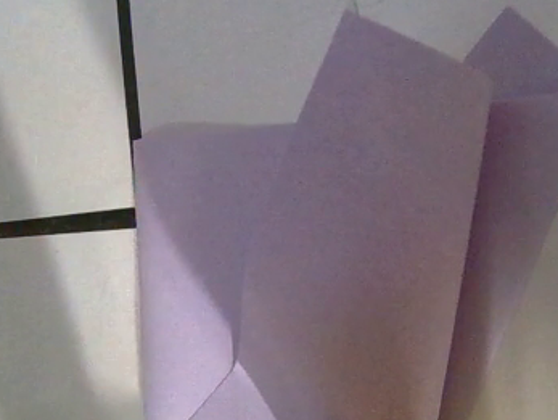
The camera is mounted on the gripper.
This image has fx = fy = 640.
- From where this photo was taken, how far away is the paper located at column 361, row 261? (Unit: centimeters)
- That's 8.3 centimeters.
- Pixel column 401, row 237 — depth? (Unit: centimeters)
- About 7.9 centimeters.
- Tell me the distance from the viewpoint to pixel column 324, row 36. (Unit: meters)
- I'd say 0.090 meters.
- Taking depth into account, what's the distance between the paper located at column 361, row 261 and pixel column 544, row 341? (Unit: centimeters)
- The distance is about 2.5 centimeters.
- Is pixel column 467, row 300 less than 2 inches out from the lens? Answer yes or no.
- no
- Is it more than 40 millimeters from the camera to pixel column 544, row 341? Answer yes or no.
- yes
